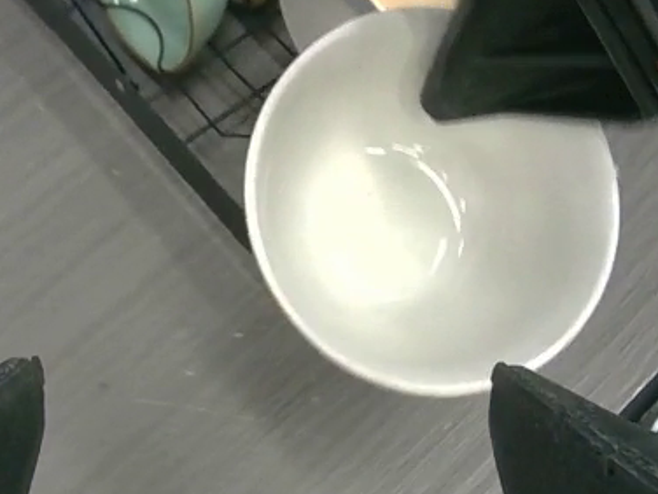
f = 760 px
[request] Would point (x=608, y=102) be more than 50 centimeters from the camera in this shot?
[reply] no
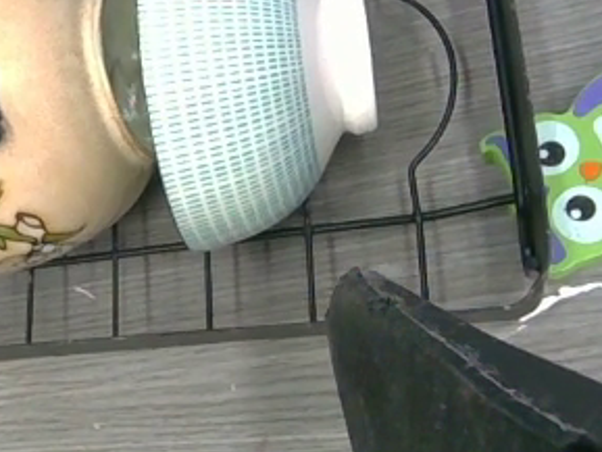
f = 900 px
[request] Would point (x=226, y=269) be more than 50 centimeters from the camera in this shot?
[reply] no
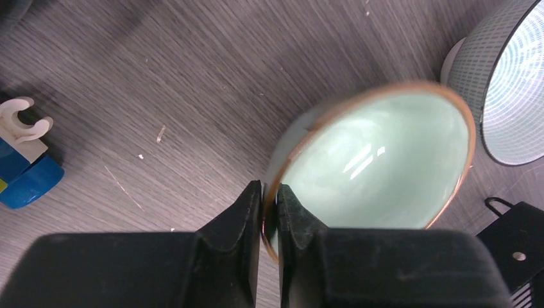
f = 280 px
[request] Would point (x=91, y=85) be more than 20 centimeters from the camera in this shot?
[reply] no
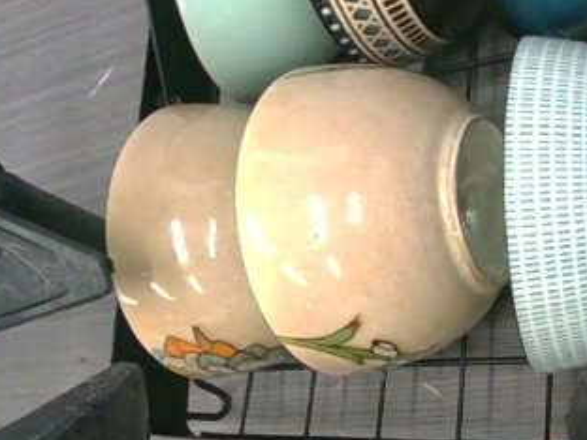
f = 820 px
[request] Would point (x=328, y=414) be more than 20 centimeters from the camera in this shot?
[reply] yes
